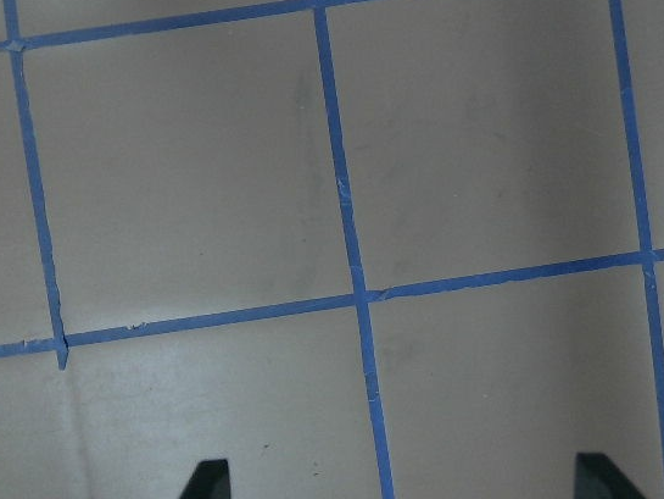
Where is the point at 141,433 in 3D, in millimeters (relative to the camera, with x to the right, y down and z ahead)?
(-156, 151, 468)

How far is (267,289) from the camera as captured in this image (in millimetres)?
463

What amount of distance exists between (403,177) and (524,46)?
0.142 meters

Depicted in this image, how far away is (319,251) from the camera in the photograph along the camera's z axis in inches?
18.15

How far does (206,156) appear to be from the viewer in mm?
461

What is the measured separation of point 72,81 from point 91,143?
0.051 meters

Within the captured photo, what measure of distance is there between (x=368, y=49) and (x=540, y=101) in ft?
0.474

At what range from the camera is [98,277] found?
465 mm

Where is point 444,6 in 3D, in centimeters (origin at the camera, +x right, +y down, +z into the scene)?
(9.0, -19.3, 45.4)

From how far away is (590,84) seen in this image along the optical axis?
1.484ft

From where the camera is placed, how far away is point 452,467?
18.21 inches

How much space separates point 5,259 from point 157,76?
19.1 cm

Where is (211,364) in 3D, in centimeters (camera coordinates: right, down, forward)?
(-9.8, 9.4, 46.5)

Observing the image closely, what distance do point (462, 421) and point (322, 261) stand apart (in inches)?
6.92

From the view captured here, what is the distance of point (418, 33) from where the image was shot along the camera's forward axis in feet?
1.492

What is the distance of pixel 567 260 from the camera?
45.6 centimetres

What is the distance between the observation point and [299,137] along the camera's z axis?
0.459 metres

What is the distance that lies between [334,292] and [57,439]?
25.7 cm
